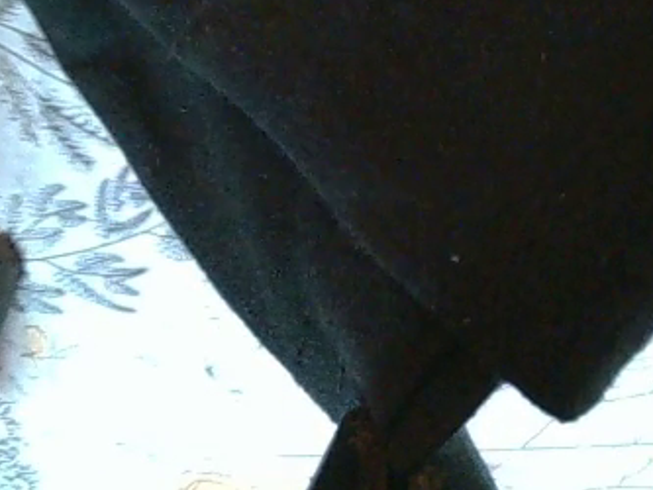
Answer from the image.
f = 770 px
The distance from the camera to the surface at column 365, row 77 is 12.4 centimeters.
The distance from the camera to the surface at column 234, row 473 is 19.8 centimeters.
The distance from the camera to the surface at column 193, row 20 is 14.3 centimeters.
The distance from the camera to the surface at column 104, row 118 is 16.8 centimeters.
